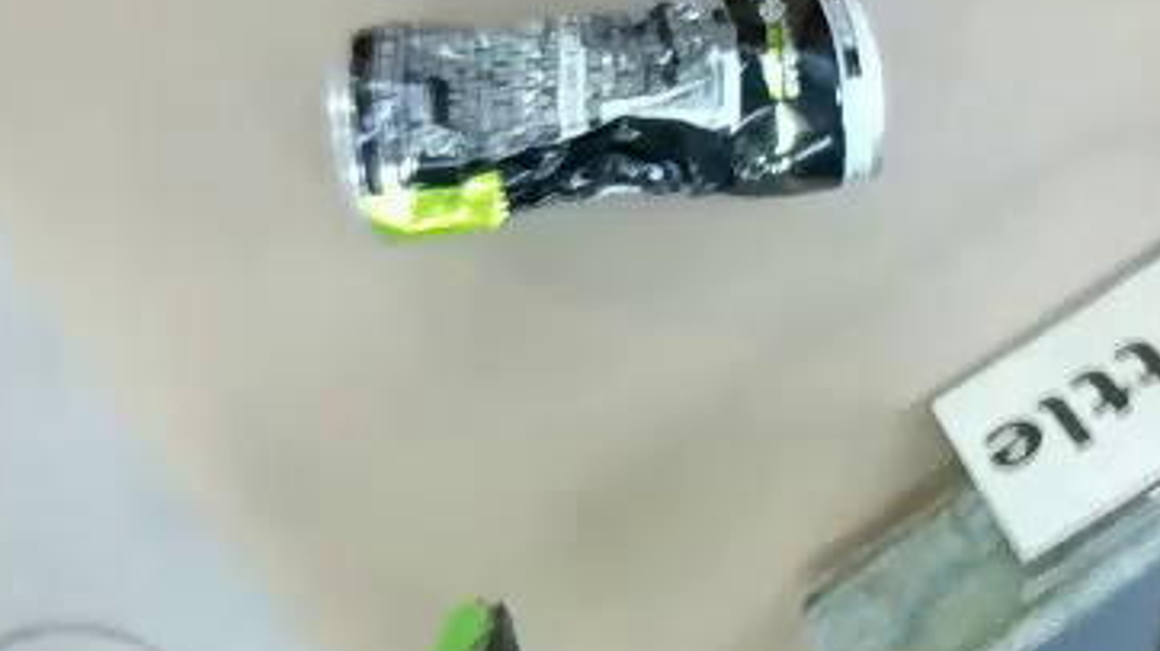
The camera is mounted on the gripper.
Seen through the front of a slide of this image, which side holds the Bottle basket near (930, 623), left or right?
right
Is the Bottle basket near (930, 623) closer to the right or left edge of the photo?
right
